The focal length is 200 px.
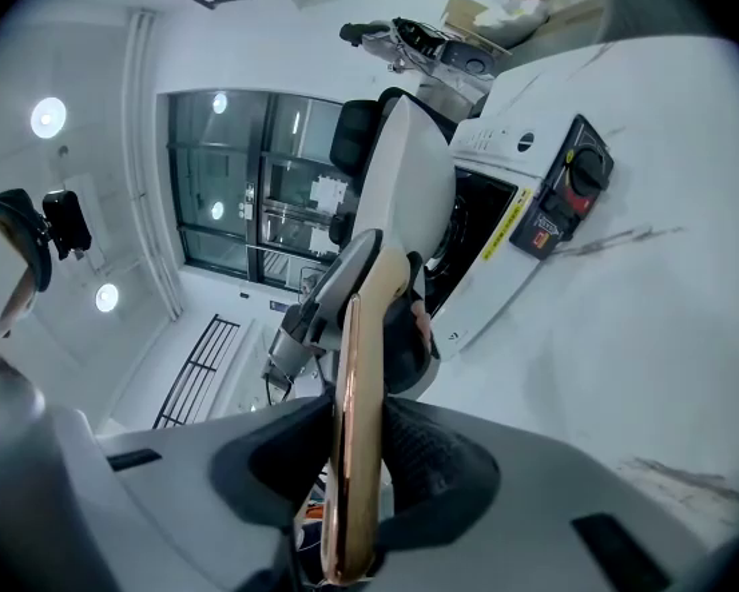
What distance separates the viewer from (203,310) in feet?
13.371

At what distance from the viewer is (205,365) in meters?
3.305

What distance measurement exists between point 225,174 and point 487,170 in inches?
153.25

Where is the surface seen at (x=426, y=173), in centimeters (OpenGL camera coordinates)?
(5.3, 11.1, -16.4)

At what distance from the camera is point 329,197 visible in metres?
2.887

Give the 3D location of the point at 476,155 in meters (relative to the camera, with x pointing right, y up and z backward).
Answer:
(0.145, 0.188, -0.224)

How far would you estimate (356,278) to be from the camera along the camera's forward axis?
153 mm

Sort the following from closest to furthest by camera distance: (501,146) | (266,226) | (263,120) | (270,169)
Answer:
1. (501,146)
2. (263,120)
3. (270,169)
4. (266,226)

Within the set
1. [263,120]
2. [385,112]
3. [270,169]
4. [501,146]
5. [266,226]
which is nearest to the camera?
[501,146]

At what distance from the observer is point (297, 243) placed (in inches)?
134.71

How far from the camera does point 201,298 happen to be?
3833 millimetres

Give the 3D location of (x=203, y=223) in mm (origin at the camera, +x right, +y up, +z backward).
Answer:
(-3210, 1429, -3118)

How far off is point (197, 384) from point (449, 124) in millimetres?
5008

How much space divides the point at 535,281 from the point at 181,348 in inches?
212.67

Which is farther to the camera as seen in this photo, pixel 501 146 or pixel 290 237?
pixel 290 237

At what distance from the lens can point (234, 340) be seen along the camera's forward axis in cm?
364.6

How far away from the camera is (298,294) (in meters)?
4.055

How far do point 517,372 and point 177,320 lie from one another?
5.932 m

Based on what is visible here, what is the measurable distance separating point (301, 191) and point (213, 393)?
3680 mm

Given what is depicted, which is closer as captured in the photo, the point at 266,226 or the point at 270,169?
the point at 270,169

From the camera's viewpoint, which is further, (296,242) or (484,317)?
(296,242)

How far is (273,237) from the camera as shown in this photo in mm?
3317

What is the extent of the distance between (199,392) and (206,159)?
4.193m
